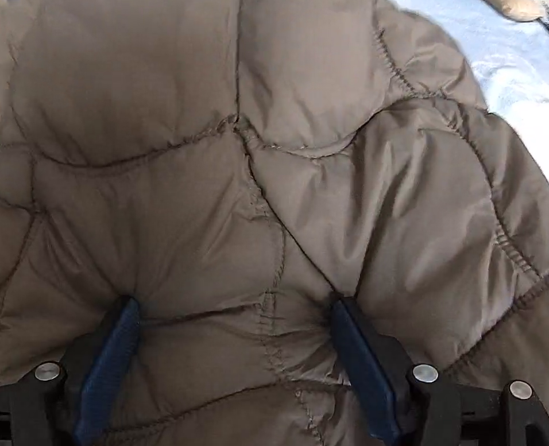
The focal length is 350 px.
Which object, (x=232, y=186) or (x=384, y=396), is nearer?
(x=384, y=396)

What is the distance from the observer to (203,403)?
0.101 m

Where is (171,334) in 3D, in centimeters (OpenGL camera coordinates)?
(-3.4, -3.9, -11.3)

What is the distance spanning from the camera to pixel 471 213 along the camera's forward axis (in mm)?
124

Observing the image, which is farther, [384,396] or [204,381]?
[204,381]

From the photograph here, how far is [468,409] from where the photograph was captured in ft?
0.214

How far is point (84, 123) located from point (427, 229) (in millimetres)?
136

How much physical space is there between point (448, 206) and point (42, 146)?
0.543 ft

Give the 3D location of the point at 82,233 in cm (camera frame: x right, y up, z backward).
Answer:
(-7.0, -0.4, -11.5)

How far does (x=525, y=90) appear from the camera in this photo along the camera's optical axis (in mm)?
293

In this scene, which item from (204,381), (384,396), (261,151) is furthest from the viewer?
(261,151)

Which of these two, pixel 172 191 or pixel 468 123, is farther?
pixel 468 123

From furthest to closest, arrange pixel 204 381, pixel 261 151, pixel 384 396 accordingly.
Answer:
1. pixel 261 151
2. pixel 204 381
3. pixel 384 396

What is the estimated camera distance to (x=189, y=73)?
121 mm

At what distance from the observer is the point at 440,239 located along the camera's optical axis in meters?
0.121

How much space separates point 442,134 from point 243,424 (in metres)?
0.136

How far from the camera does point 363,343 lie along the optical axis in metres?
0.090

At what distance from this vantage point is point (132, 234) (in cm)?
11.5

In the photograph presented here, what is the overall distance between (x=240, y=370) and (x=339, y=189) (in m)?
0.072

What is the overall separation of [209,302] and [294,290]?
2.9 centimetres

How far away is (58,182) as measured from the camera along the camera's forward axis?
4.71 inches

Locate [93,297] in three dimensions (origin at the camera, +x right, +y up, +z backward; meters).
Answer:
(-0.064, -0.027, -0.112)
